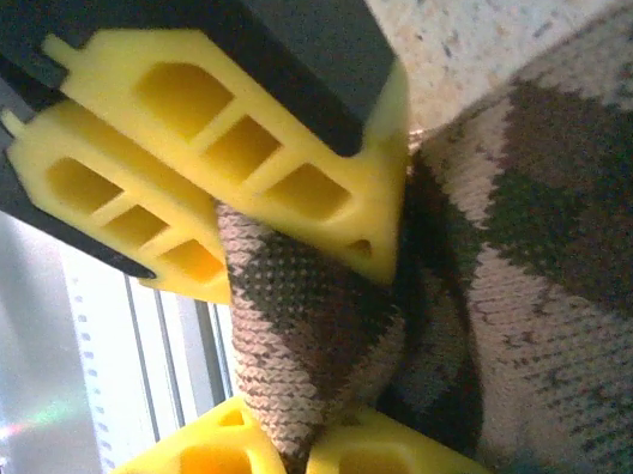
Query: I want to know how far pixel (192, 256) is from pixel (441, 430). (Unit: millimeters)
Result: Best guess: 61 millimeters.
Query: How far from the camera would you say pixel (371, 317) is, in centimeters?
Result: I'd estimate 7.9 centimeters.
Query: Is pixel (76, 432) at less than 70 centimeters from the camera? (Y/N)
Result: Y
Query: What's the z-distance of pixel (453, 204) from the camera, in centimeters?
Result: The camera is 7.9 centimeters from pixel (453, 204).
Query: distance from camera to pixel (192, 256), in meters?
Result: Pixel (192, 256) sits about 0.089 meters away.
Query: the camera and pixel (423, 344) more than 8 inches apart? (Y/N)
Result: N
